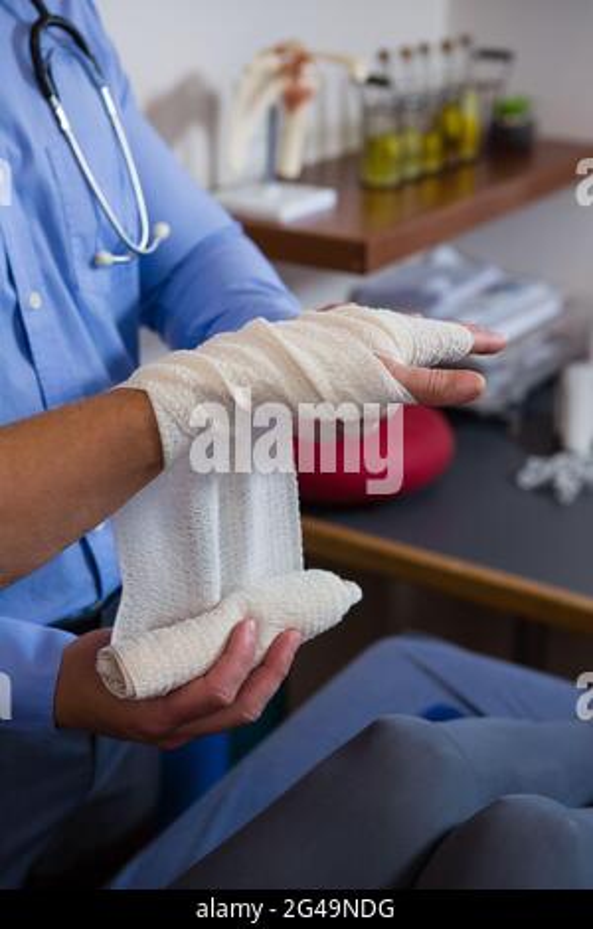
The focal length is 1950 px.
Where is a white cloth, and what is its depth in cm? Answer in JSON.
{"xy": [240, 510], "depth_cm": 127.3}
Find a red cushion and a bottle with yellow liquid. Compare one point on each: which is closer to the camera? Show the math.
Red cushion: at (416, 461), depth: about 206.1 cm
Bottle with yellow liquid: at (380, 131), depth: about 231.1 cm
Depths: 206.1 < 231.1
Closer to the camera: red cushion
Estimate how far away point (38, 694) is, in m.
1.345
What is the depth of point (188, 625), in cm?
127.0
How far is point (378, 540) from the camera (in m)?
1.953
